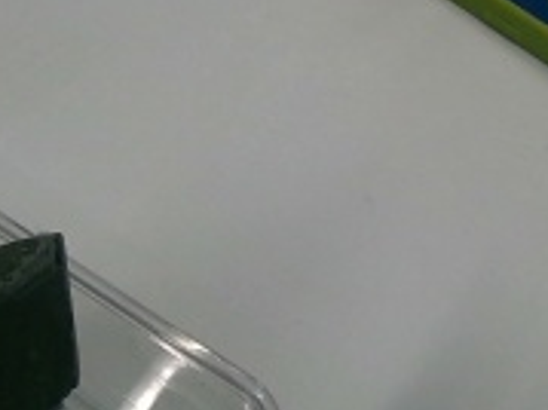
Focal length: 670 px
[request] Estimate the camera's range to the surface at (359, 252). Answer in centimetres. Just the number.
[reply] 21
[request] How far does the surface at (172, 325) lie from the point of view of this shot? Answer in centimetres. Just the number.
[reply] 19
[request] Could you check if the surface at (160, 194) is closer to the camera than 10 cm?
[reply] No
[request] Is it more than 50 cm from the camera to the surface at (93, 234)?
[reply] No
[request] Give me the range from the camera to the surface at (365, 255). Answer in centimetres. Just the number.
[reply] 21
